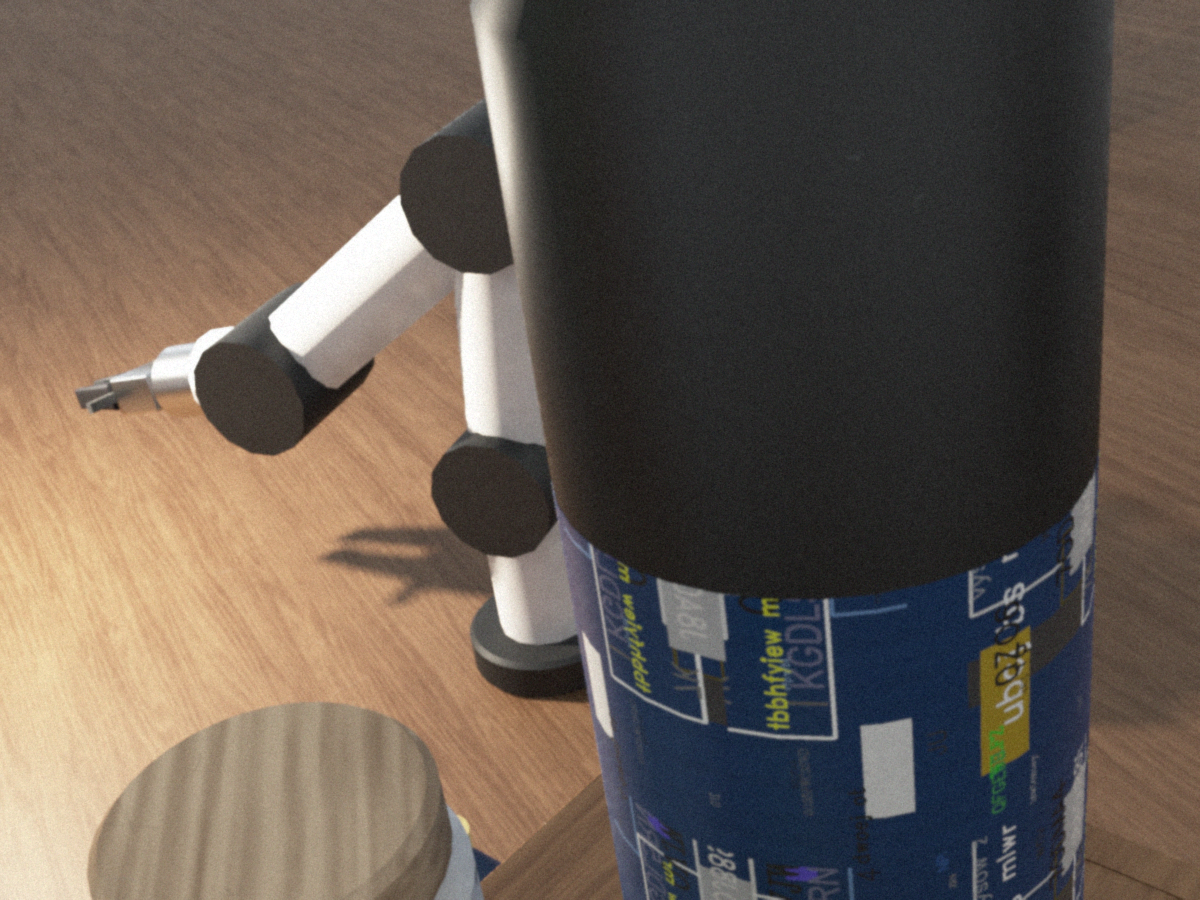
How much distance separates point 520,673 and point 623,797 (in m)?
0.965

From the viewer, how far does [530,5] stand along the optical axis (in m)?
0.189

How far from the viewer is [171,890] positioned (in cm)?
23.2

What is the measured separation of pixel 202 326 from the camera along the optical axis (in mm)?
1992

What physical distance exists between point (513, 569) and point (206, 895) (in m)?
0.969

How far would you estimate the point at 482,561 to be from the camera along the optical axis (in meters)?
1.413

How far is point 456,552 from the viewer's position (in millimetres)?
1433

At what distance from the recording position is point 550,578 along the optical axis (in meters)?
1.201

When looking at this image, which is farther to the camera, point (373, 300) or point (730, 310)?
point (373, 300)

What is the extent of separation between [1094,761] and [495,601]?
1.639ft

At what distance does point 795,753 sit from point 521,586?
98.5cm

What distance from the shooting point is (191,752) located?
0.260 meters

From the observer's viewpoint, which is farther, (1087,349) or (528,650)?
(528,650)

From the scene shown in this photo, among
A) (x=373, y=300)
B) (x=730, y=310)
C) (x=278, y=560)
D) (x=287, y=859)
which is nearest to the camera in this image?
(x=730, y=310)

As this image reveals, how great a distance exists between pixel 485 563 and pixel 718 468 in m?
1.217

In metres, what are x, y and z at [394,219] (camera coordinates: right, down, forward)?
(-0.147, -0.164, 1.078)

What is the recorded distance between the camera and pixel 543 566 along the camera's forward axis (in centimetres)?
119.4

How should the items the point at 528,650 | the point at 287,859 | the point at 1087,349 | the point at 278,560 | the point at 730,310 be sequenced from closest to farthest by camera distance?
the point at 730,310
the point at 1087,349
the point at 287,859
the point at 528,650
the point at 278,560

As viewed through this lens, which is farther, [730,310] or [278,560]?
[278,560]

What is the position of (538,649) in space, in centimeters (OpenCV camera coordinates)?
(-5.0, 16.2, 122.5)

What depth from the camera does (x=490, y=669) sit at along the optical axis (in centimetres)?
123.4

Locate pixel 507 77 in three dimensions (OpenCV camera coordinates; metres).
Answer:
(-0.012, -0.049, 0.197)

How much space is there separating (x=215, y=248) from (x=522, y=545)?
4.122 feet
